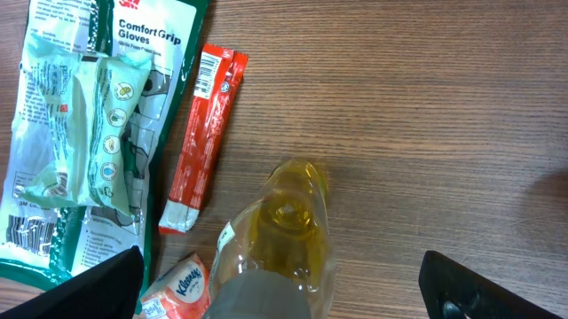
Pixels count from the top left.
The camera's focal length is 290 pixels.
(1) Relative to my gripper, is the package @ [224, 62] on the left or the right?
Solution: Left!
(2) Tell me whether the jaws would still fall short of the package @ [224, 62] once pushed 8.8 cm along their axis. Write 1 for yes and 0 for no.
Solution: 1
